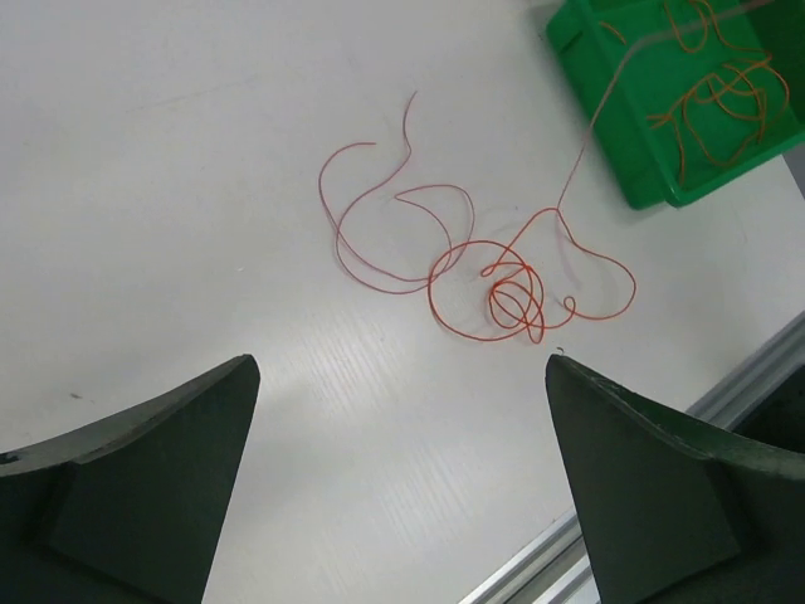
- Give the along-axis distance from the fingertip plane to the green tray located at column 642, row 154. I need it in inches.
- 13.4 in
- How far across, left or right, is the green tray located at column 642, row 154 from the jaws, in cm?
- right: 23.3 cm
